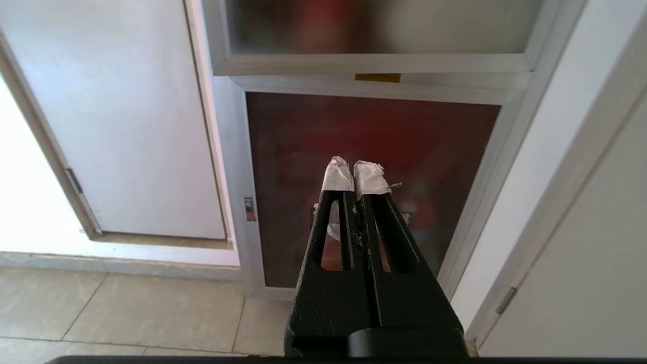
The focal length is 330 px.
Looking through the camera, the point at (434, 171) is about 80 centimeters away.
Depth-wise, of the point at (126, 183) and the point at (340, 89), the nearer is the point at (340, 89).
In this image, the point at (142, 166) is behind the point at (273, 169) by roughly 29 centimeters.
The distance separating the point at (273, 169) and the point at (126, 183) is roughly 68 centimeters.
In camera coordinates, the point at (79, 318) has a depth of 122 centimeters.
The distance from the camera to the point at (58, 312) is 124 centimeters.
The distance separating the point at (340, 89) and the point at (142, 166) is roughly 79 centimeters.
